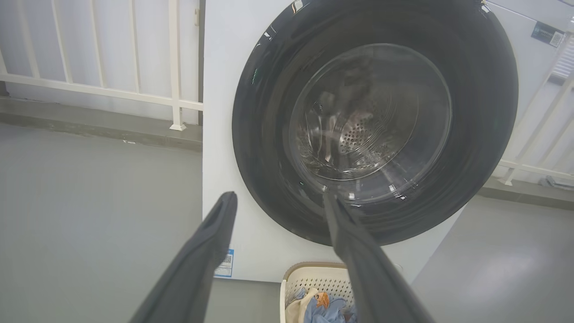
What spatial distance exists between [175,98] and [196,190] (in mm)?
598

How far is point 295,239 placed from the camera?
529mm

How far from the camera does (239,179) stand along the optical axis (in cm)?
44.3

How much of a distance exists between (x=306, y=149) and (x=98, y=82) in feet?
4.372

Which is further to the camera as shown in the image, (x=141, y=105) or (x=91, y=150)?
(x=141, y=105)

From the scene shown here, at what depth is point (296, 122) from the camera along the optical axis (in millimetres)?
416

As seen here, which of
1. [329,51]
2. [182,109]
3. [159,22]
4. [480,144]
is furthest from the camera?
[182,109]

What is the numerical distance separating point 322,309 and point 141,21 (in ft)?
4.623

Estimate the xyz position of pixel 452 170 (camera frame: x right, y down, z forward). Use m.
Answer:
(0.320, -0.006, 0.423)

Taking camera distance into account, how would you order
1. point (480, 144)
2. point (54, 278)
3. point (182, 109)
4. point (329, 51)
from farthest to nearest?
point (182, 109), point (54, 278), point (480, 144), point (329, 51)

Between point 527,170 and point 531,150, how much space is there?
0.163 meters

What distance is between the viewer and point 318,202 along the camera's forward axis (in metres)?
0.467

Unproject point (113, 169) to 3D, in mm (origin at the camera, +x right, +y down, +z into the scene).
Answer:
(-786, -16, 973)

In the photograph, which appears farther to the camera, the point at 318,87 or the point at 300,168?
the point at 300,168

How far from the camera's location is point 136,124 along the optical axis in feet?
4.089

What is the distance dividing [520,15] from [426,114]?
0.209m

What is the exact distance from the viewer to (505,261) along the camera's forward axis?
90.4 cm

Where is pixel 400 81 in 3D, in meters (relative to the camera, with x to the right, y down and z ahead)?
(0.200, -0.163, 0.389)

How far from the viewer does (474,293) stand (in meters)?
0.730

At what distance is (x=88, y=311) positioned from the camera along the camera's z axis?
478 millimetres

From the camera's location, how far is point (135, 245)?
0.655m

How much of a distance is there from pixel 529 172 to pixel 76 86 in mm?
2910

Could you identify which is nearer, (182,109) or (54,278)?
(54,278)
